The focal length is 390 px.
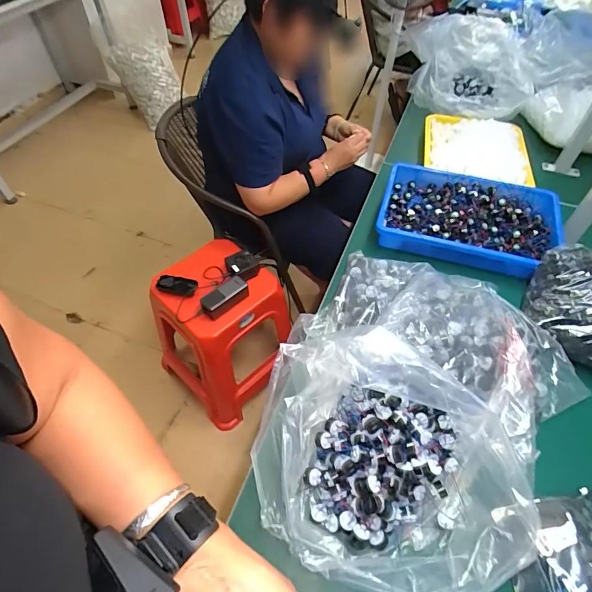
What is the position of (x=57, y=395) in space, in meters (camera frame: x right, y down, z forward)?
(-0.182, 0.076, 0.299)

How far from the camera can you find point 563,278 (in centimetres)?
69.9

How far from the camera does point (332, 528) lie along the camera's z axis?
0.51 meters

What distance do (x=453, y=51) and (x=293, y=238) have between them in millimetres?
830

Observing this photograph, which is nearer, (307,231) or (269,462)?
(269,462)

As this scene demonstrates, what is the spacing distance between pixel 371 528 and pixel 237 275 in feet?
2.43

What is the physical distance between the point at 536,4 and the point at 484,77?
989 mm

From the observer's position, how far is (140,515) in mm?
290

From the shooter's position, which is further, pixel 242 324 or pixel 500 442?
pixel 242 324

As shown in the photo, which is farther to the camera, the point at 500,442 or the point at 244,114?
the point at 244,114

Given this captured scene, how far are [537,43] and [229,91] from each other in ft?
2.61

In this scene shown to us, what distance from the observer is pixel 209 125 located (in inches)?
47.78

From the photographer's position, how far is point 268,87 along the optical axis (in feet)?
3.42

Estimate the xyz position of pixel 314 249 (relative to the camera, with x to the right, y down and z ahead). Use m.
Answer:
(0.070, -0.176, 1.492)

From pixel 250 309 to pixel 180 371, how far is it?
472mm

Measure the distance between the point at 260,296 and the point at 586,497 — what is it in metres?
0.82

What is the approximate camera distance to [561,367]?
0.64 m

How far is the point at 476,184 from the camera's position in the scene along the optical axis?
0.92 meters

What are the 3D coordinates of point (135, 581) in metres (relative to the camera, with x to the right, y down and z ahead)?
(-0.104, 0.185, 0.254)

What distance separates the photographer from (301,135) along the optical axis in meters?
1.22

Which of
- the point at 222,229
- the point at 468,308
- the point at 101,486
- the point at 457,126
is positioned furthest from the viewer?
the point at 222,229

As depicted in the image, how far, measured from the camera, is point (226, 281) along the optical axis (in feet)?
3.63

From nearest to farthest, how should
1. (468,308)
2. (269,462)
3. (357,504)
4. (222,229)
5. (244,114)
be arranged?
(357,504) → (269,462) → (468,308) → (244,114) → (222,229)
